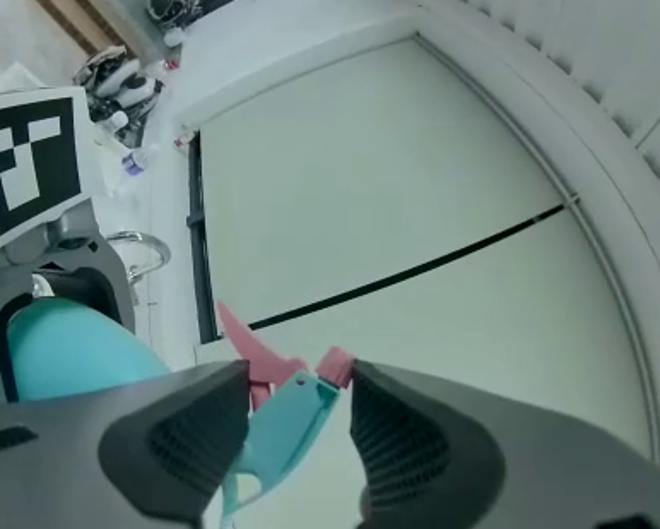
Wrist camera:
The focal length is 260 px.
Prompt: How much is the distance from the spot at pixel (236, 28) to the spot at pixel (262, 0)? In metres, please.
Response: In the real scene, the spot at pixel (236, 28) and the spot at pixel (262, 0) are separated by 0.67 metres, point to point.

Prompt: How much is the distance from the spot at pixel (457, 141) to the spot at pixel (459, 283)? In metres, please.
Response: In the real scene, the spot at pixel (457, 141) and the spot at pixel (459, 283) are separated by 0.83 metres, point to point.

Prompt: How much is the distance from the spot at pixel (522, 348) to the spot at pixel (303, 228)? In metres, please.
Response: In the real scene, the spot at pixel (522, 348) and the spot at pixel (303, 228) are separated by 1.22 metres, point to point.

Prompt: Check whether the spot at pixel (236, 28) lies at a greater depth than the spot at pixel (303, 228).
Response: yep

